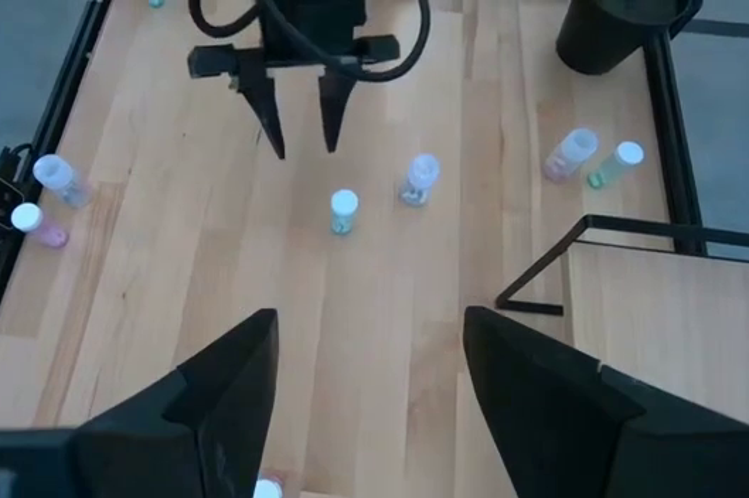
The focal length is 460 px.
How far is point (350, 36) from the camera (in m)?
0.353
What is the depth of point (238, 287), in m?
0.480
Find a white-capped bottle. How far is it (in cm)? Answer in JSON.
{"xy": [576, 147], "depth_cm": 48.5}
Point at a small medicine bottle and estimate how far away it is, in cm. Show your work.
Position in the image: (38, 227)
Edge pixels: (14, 209), (65, 242)
Size in the image = √((65 − 14)² + (242 − 209)²) = 61 px
Real size ≈ 6.2 cm
Distance from the camera = focal length × real size / size in the image = 460 × 6.2 / 61 = 46.8 cm
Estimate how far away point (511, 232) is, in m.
0.510
